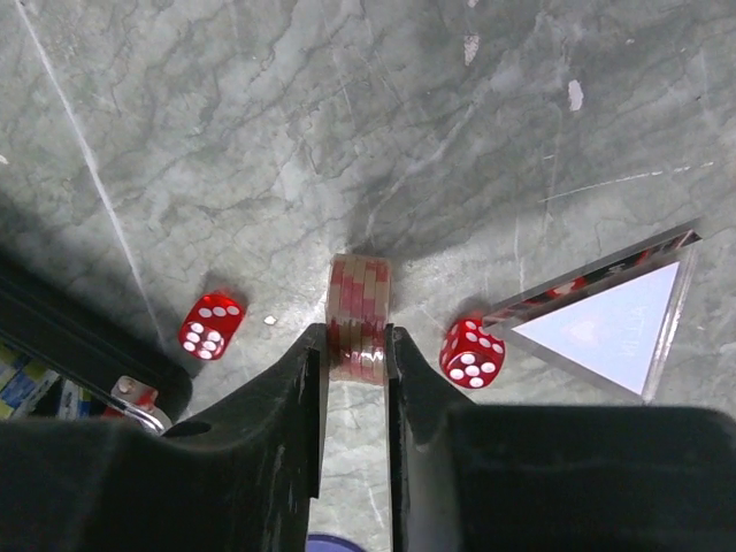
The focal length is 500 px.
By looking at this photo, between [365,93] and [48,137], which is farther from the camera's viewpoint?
[48,137]

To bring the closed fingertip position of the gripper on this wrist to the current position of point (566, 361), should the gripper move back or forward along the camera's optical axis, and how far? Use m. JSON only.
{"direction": "forward", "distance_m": 0.025}

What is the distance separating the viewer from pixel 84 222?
0.182 m

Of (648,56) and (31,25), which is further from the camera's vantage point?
(31,25)

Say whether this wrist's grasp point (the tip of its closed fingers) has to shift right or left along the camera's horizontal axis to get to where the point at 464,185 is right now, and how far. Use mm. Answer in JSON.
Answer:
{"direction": "right", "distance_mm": 32}

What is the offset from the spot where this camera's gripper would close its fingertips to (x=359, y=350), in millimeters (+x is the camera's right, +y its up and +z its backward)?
(0, -4, 1)

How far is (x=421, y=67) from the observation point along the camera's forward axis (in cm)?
13.8

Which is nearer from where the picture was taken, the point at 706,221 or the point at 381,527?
the point at 706,221

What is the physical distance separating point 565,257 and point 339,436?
124 millimetres

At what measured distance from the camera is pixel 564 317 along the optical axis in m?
0.165

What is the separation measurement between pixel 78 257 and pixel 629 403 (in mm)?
216

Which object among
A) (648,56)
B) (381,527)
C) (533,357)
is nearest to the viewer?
(648,56)

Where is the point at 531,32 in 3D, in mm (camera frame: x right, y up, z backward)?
(43, 64, -129)

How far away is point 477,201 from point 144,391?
0.136 m

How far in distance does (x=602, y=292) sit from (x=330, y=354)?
8.9 centimetres

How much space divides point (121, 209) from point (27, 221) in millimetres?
40

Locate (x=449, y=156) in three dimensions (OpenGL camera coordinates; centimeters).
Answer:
(2.5, 3.6, -15.0)

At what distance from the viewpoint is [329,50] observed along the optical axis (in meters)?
0.139

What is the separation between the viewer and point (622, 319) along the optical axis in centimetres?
16.2

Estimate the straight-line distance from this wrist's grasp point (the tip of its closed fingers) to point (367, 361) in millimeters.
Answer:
8

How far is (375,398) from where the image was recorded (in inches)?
8.10

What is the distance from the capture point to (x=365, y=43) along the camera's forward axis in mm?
137

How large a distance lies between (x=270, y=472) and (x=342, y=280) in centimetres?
7.8

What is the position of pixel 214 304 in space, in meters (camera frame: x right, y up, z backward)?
(-0.056, -0.010, -0.183)

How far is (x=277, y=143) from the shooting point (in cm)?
15.6

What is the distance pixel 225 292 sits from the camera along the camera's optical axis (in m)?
0.189

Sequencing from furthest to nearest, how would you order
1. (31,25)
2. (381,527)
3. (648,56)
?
(381,527)
(31,25)
(648,56)
